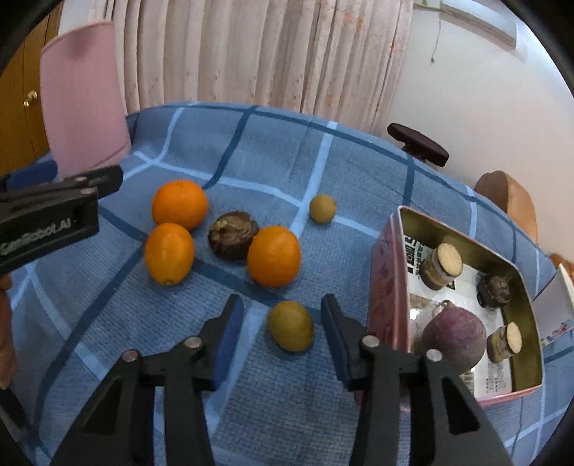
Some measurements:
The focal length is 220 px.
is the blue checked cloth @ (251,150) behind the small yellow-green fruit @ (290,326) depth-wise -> Yes.
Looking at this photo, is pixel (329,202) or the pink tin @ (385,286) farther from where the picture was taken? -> Pixel (329,202).
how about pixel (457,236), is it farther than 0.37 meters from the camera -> No.
